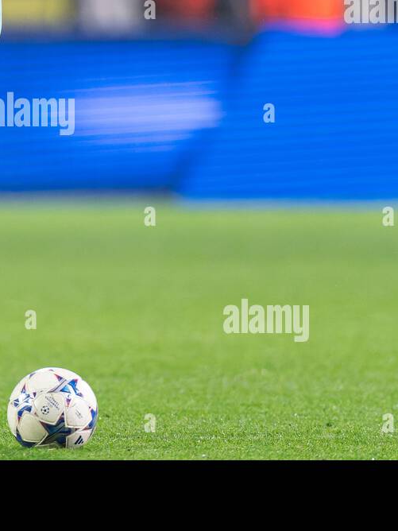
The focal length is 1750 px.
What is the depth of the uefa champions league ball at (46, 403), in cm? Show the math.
Edge pixels: (6, 408), (98, 408)
Actual span: about 30.2 cm
Apparent span = 98 - 6 = 92 px
Distance from the camera = focal length * actual span / apparent span = 1750 * 30.2 / 92 = 574.5 cm
